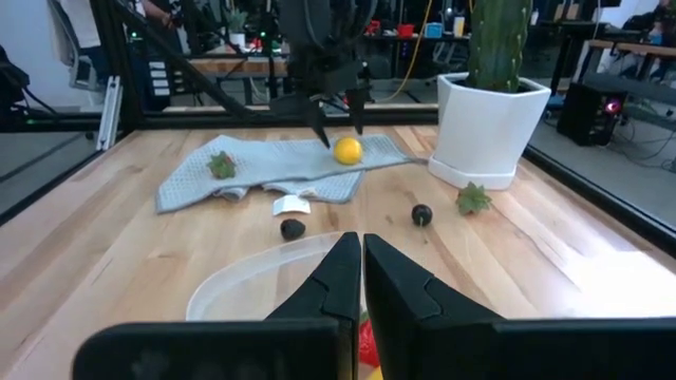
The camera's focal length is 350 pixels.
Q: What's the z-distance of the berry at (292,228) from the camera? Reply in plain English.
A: Relative to the camera, the berry at (292,228) sits at a depth of 14.6 in.
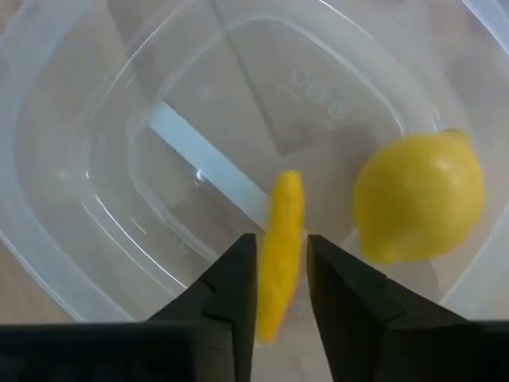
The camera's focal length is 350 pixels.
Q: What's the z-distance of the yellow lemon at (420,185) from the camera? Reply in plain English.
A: Relative to the camera, the yellow lemon at (420,185) sits at a depth of 4.5 in.
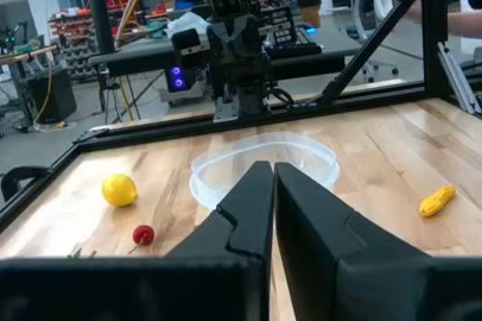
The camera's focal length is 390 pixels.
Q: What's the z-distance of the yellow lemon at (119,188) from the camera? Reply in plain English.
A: Relative to the camera, the yellow lemon at (119,188) sits at a depth of 20.1 in.
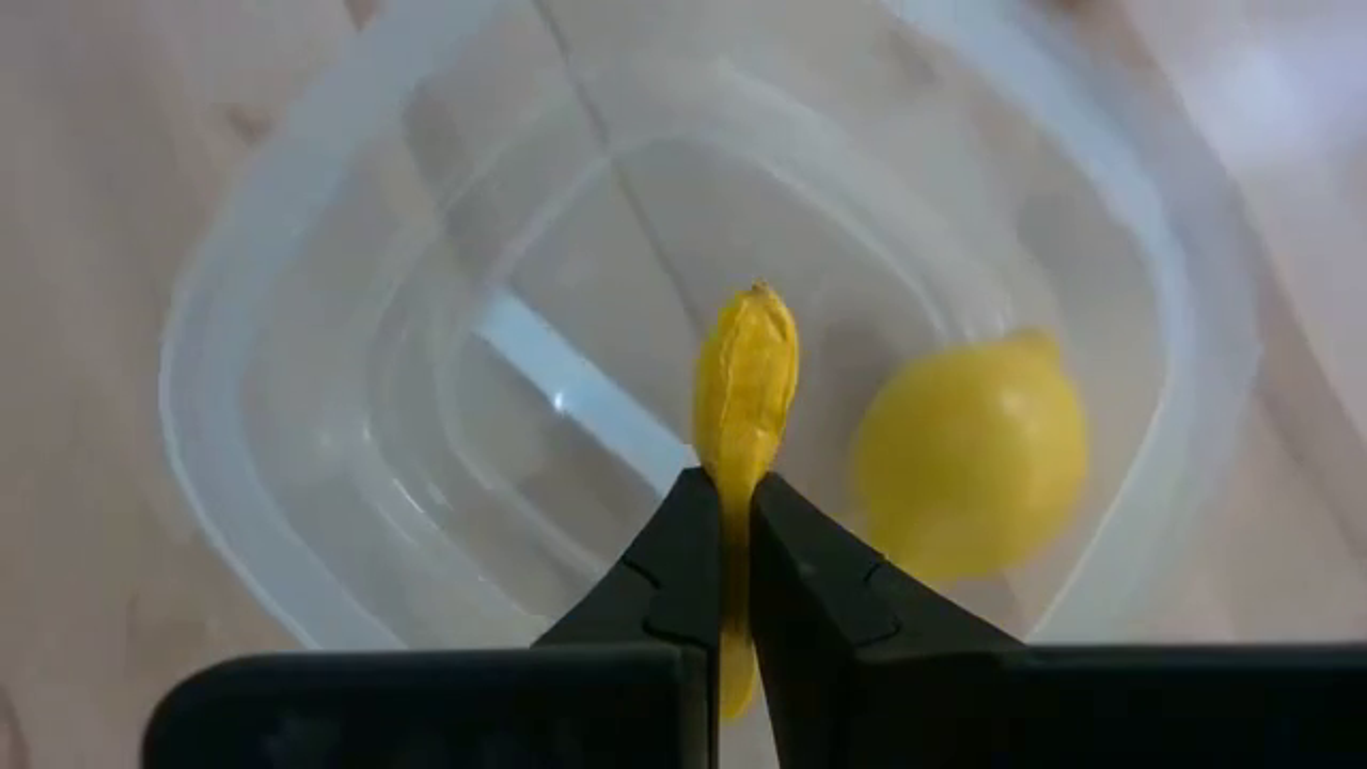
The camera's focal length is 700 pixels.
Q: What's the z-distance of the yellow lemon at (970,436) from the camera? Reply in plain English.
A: Relative to the camera, the yellow lemon at (970,436) sits at a depth of 5.6 in.
